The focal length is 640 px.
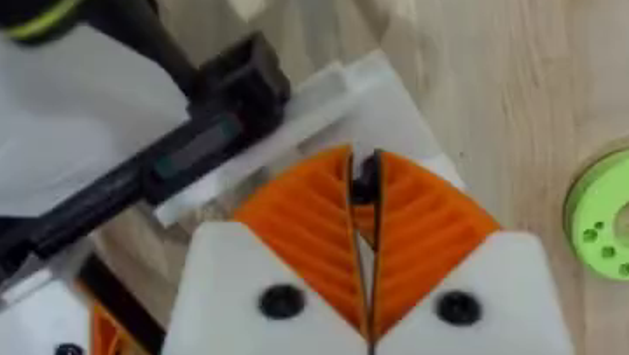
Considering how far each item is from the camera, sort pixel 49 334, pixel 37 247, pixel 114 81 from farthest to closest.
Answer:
pixel 49 334, pixel 37 247, pixel 114 81

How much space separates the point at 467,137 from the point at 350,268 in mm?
258

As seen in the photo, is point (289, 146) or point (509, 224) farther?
point (509, 224)

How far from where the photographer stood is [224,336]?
131 mm

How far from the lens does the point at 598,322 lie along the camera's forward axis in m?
0.45

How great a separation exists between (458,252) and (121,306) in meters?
0.14

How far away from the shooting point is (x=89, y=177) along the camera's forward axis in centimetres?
18.8

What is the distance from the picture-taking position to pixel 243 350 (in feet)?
0.42

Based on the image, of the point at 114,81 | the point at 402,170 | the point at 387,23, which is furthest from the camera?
the point at 387,23

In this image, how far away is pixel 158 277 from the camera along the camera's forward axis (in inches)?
16.91

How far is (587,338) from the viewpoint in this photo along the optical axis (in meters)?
0.46

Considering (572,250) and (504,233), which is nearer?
(504,233)

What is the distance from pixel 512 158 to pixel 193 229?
210 mm

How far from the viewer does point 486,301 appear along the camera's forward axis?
13.9cm

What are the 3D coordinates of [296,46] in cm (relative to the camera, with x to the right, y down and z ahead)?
(-1.1, -7.7, 37.4)

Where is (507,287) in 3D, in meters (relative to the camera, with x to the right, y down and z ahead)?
(0.043, 0.025, 0.142)

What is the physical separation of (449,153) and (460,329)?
0.28 m

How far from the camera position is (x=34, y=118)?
0.470 ft

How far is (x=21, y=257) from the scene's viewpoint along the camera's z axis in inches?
8.37

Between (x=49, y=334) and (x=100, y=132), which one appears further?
(x=49, y=334)

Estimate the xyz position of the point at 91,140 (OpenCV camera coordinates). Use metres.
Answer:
(-0.057, -0.010, 0.168)

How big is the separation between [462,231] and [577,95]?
0.27m

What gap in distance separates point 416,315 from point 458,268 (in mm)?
21
